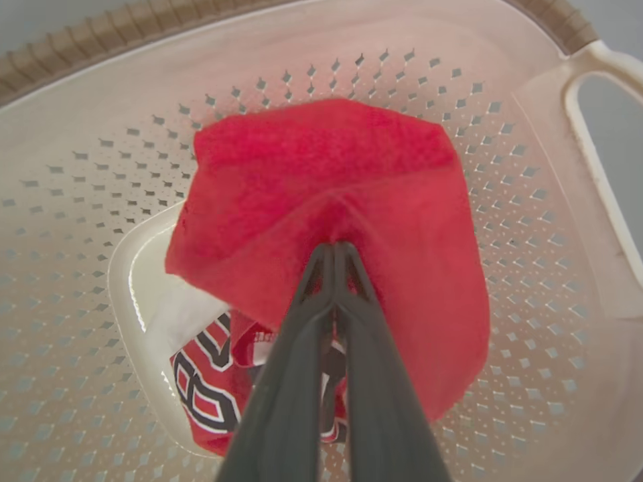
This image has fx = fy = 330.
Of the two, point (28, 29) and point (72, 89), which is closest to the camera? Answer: Point (72, 89) is in front.
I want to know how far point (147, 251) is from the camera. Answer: I'd estimate 9.7 inches.
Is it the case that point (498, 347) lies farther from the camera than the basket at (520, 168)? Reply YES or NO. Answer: YES
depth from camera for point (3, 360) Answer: It's roughly 5.9 inches from the lens.
